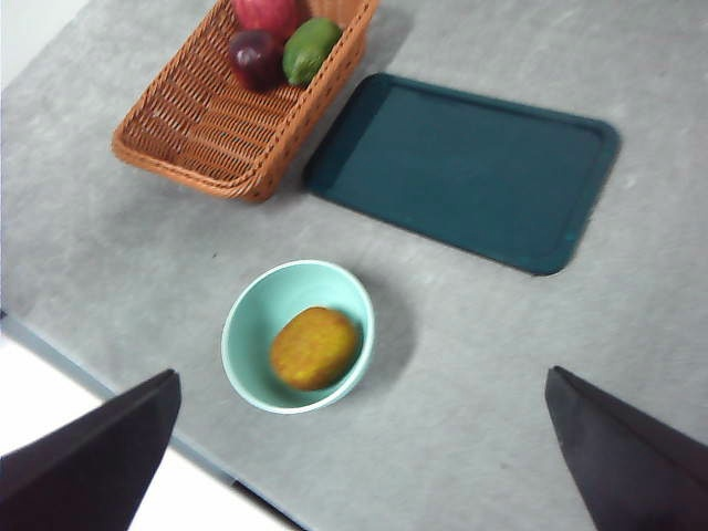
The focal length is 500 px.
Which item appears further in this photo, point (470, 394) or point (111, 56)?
point (111, 56)

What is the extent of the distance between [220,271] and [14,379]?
9.04 inches

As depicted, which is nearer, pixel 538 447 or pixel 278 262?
pixel 538 447

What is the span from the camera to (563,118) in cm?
45.8

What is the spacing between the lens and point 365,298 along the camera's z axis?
1.256 ft

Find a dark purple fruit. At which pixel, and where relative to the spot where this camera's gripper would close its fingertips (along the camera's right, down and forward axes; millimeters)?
[253,56], offset (-114, -244, 394)

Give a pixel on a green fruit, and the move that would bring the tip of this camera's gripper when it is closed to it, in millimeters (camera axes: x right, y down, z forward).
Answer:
[312,47], offset (-52, -249, 383)

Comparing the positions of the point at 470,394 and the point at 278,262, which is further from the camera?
the point at 278,262

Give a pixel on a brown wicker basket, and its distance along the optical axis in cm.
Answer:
[209, 122], 56.6 cm

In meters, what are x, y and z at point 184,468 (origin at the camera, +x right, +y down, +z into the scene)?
(-0.147, 0.169, 0.412)

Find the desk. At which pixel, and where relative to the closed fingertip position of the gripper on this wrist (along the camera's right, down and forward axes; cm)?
(498, 365), offset (10.3, 4.8, 26.0)

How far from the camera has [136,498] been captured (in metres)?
0.104

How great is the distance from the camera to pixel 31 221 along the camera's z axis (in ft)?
1.902

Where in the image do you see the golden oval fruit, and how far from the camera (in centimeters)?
[316,349], 37.7 centimeters

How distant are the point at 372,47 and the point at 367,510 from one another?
0.474 m

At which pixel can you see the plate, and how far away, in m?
[465, 165], 0.465 m

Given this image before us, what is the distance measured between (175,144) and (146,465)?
510 mm

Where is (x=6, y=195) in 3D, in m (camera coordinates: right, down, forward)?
(-0.437, -0.084, 0.612)

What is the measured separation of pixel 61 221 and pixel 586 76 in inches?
22.76

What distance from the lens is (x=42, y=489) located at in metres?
0.077

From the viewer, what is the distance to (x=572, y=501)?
33.2 centimetres

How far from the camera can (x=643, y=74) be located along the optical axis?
0.467 meters

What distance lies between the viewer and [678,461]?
0.079 metres
